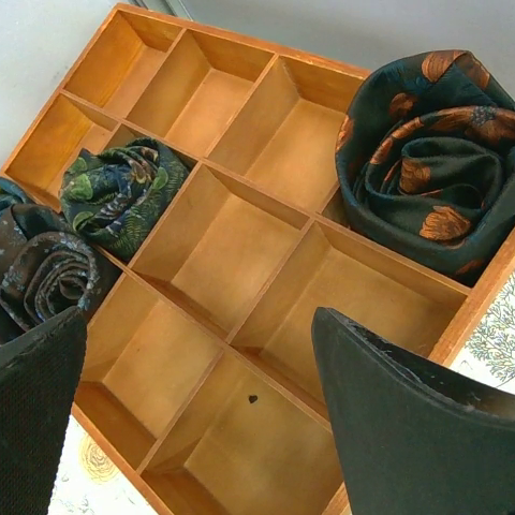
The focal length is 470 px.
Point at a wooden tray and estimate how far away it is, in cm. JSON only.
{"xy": [200, 410], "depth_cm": 26.2}
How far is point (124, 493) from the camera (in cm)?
29.7
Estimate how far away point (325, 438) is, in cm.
25.1
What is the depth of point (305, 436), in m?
0.256
